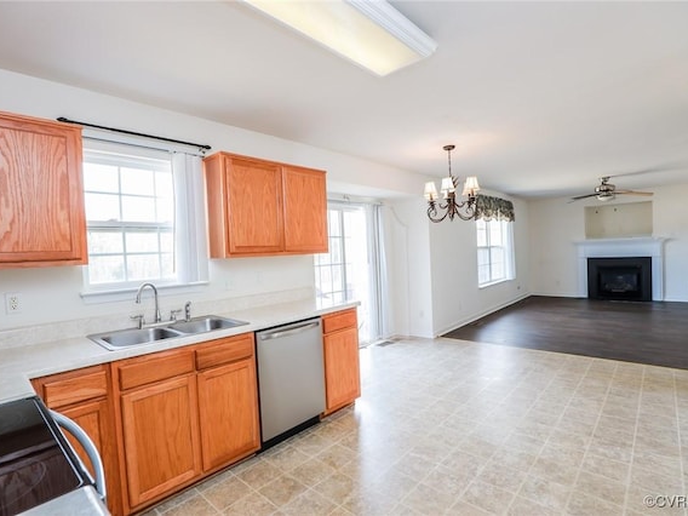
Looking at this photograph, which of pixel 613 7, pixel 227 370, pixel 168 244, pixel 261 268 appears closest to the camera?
pixel 613 7

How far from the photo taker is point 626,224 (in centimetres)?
872

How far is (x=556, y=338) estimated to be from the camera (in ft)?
17.3

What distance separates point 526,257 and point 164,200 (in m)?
8.87

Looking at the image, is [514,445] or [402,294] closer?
[514,445]

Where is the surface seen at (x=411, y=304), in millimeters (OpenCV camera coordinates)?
(1024, 717, 5718)

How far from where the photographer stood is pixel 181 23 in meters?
1.69

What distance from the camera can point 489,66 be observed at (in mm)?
2234

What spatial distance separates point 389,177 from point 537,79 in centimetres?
246

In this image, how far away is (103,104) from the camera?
7.65 ft

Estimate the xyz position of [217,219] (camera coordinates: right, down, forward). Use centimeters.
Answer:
(-95, -29, 275)

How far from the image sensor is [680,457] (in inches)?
93.4

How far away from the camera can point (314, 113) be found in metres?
2.85

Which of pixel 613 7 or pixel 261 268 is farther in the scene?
pixel 261 268

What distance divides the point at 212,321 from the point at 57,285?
965 mm

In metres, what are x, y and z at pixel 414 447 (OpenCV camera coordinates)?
(0.49, 1.31, 2.57)

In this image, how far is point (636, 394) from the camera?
10.9 ft

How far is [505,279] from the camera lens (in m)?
8.21

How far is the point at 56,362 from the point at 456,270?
5484mm

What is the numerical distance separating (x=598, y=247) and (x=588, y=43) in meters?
8.18

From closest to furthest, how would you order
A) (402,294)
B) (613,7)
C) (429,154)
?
1. (613,7)
2. (429,154)
3. (402,294)

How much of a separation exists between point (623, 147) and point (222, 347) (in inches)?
190

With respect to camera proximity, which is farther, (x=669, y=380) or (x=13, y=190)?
(x=669, y=380)
